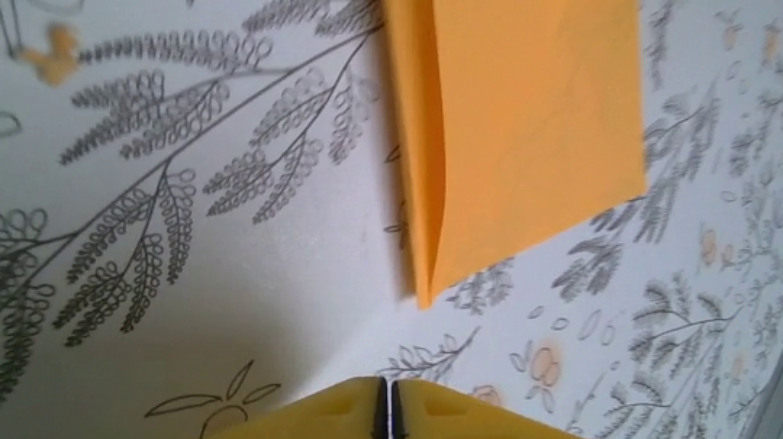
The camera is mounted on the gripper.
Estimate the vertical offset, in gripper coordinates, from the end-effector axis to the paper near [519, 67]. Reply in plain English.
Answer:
For the arm to point straight at the paper near [519, 67], its up/down shift in gripper coordinates is 4.2 cm up.
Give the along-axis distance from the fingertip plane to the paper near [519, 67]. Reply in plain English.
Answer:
Ignoring sideways offset, the paper near [519, 67] is ahead of the fingertips along the gripper's pointing direction by 6.3 cm.
